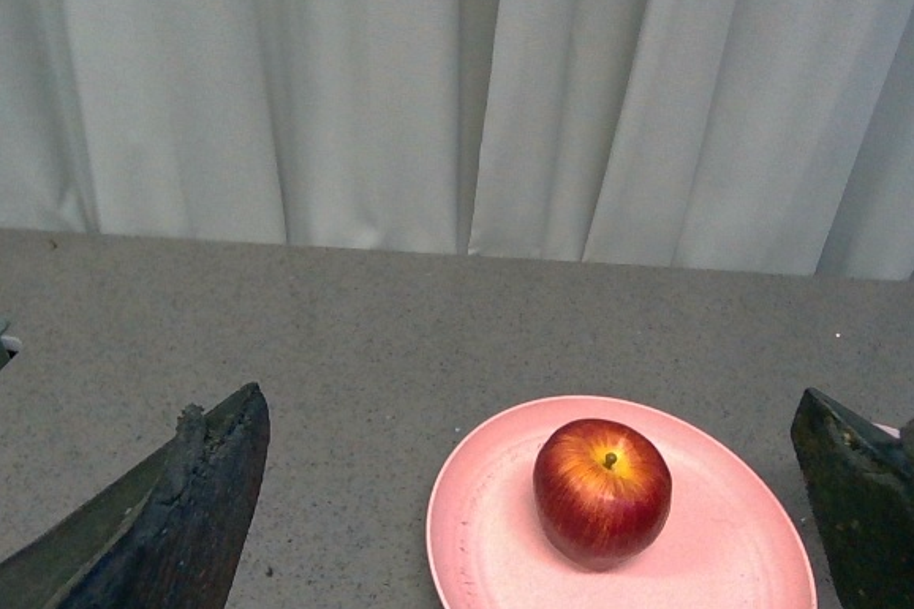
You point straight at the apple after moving three inches right and eight inches down.
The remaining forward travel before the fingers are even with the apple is seven inches.
